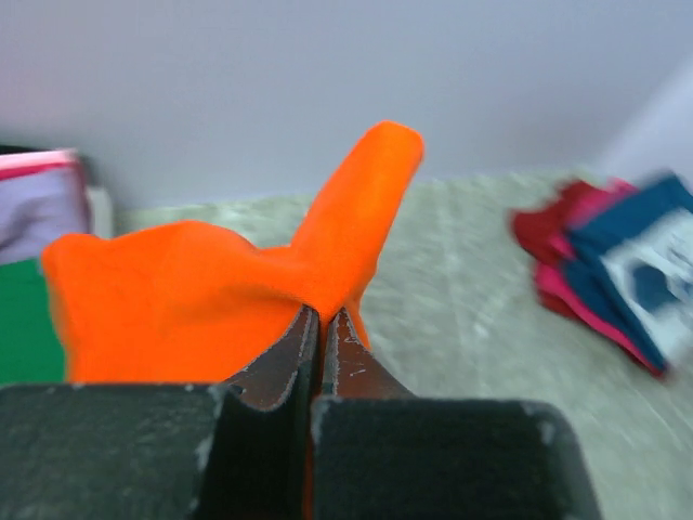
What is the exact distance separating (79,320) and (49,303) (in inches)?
10.63

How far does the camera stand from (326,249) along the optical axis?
14.2 cm

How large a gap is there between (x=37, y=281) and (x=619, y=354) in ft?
2.450

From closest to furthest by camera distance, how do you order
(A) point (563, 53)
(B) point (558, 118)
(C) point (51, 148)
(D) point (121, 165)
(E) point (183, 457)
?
(E) point (183, 457), (C) point (51, 148), (D) point (121, 165), (A) point (563, 53), (B) point (558, 118)

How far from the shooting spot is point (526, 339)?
0.601 metres

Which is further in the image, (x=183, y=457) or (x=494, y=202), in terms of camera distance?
(x=494, y=202)

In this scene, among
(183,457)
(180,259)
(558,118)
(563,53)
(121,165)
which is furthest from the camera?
(558,118)

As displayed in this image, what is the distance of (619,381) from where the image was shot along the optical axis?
59.5 centimetres

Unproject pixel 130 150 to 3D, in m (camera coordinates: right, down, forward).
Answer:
(-0.263, -0.138, 0.516)

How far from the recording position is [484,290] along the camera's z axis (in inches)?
24.81

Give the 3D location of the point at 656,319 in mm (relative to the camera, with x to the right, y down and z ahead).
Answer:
(411, 74, 553)

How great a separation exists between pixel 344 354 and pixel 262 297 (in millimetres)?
75

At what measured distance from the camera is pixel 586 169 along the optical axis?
81.4 centimetres

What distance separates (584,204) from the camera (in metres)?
0.682

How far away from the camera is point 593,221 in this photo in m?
0.582

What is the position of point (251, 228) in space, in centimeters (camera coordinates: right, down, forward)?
(-13.4, -5.0, 61.2)

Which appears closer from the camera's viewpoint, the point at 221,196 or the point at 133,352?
the point at 133,352

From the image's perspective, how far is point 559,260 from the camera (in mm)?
614

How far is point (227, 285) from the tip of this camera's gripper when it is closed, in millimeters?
48

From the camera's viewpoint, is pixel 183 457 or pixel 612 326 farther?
pixel 612 326

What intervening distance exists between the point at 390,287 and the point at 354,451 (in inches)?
22.74

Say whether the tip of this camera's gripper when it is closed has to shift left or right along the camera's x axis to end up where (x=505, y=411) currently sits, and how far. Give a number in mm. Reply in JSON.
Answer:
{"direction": "right", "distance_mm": 18}

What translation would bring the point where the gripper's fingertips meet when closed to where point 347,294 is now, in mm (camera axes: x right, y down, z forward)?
(7, -7, -11)

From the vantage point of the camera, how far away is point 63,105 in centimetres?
44.8

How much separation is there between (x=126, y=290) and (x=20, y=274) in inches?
12.18

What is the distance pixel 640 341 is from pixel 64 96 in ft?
2.462

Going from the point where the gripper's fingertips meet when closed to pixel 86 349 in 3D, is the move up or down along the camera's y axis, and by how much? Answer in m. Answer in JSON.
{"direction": "down", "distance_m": 0.024}
